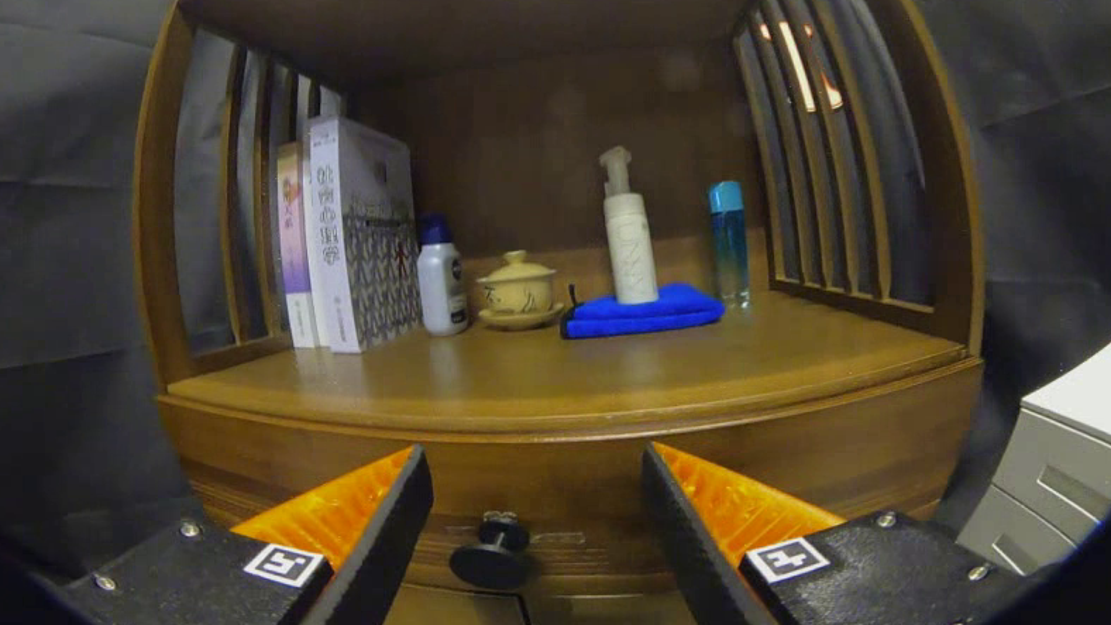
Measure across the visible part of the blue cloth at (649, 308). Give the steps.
Actual span ≈ 13.7 cm
Edges: (564, 320), (719, 300)
Span in the image = √((719 - 564)² + (320 - 300)²) = 156 px
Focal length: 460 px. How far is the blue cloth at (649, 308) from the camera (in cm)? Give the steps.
Depth = focal length × actual span / span in the image = 460 × 13.7 / 156 = 40.4 cm
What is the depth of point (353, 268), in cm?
40.3
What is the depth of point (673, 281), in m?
0.55
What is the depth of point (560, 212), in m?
0.56
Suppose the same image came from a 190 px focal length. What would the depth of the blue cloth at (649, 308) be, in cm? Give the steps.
Depth = focal length × actual span / span in the image = 190 × 13.7 / 156 = 16.7 cm
